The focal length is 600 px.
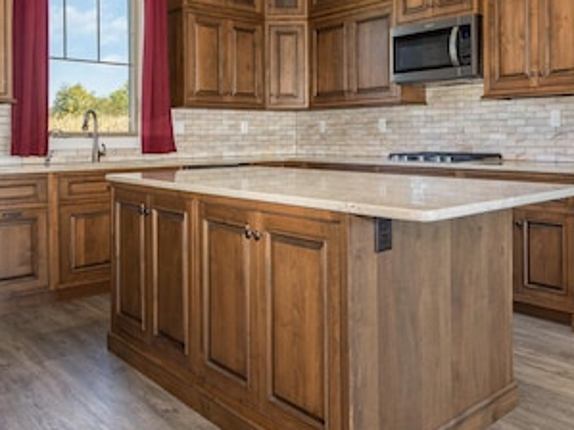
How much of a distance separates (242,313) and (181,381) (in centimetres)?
61

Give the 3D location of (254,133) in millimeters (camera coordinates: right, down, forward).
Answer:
(-302, -825, 5946)

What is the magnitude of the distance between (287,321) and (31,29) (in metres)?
3.37

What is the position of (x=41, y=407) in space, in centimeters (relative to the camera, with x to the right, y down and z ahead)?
(-100, 79, 273)

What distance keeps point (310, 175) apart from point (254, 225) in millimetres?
654

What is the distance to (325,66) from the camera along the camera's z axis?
17.7 feet

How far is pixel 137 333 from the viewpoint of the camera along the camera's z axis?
3.10m

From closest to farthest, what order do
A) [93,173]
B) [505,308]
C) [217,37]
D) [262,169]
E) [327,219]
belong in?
[327,219]
[505,308]
[262,169]
[93,173]
[217,37]

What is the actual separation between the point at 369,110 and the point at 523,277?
239 cm

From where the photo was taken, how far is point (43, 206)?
4270 millimetres

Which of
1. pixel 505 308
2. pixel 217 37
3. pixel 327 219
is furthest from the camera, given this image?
pixel 217 37

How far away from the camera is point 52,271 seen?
4338 mm

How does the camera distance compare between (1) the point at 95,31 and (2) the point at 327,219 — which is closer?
(2) the point at 327,219

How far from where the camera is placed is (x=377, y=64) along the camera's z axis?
4.87 meters

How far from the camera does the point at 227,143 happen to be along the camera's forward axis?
18.9ft

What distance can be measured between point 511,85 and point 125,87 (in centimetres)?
323

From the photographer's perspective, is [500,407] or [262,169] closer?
[500,407]

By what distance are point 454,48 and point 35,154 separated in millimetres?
3086

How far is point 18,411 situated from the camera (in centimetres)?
271

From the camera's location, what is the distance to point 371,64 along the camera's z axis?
194 inches

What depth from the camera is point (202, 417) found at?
8.32ft

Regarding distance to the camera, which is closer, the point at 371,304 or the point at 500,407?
the point at 371,304

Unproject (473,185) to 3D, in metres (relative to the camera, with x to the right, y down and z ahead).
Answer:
(0.68, -0.11, 2.09)
